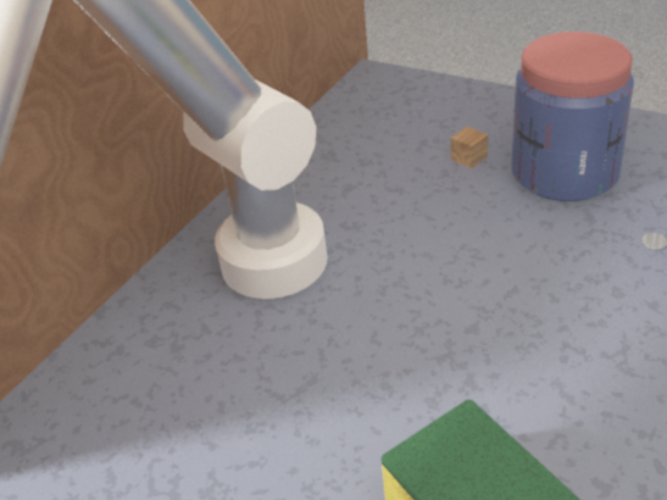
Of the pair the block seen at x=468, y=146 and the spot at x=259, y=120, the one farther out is the block seen at x=468, y=146.
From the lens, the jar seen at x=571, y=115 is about 22.6 inches away.
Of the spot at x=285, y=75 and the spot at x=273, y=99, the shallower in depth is the spot at x=273, y=99.
